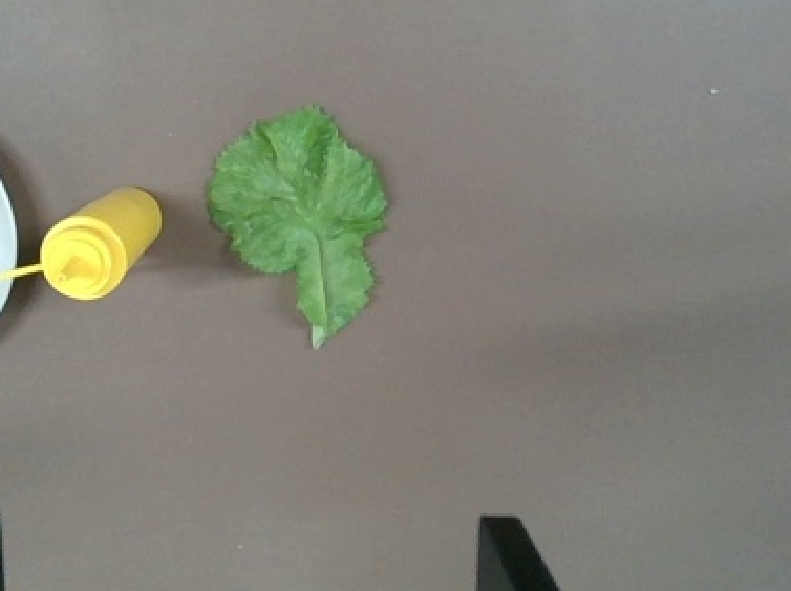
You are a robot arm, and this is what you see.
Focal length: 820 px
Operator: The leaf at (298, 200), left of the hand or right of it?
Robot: right
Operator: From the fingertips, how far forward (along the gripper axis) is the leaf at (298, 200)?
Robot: 41.1 cm
